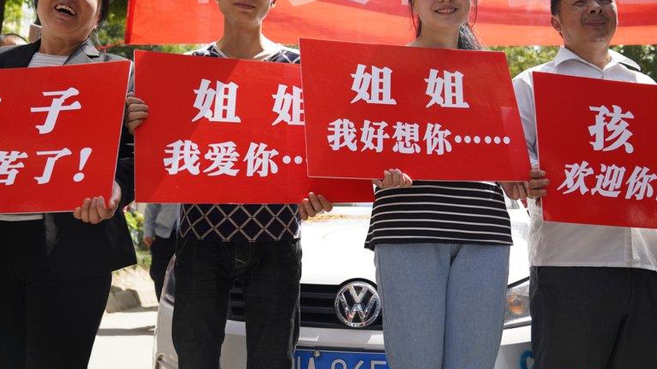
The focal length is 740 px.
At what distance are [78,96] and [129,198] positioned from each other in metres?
0.39

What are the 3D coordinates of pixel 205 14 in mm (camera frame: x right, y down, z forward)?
(-827, -1145, 4946)

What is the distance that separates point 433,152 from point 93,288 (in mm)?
1267

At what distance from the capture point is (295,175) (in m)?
2.68

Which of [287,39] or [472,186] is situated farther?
[287,39]

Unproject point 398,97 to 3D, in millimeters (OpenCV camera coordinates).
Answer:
(255, -317, 2719)

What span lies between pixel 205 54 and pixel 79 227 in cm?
85

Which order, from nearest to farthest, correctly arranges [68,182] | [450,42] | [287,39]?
[68,182]
[450,42]
[287,39]

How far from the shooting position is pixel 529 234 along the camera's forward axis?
3.03 m

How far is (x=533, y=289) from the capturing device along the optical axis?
2974mm

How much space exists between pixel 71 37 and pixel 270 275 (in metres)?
1.15

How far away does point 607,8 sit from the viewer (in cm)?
303

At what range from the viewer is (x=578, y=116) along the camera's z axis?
2.85 m

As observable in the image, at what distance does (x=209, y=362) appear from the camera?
2687 millimetres

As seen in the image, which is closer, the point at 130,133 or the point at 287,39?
the point at 130,133

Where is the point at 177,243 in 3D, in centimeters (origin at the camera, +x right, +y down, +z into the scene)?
(-58, 23, 284)

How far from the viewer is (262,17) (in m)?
2.83

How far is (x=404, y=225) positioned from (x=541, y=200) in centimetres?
55

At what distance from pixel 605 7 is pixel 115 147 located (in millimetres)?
1993

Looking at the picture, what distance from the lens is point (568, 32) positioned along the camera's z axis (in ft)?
10.1

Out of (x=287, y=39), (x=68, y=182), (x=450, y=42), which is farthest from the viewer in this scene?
(x=287, y=39)

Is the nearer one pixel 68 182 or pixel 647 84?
pixel 68 182

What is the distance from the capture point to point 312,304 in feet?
11.1
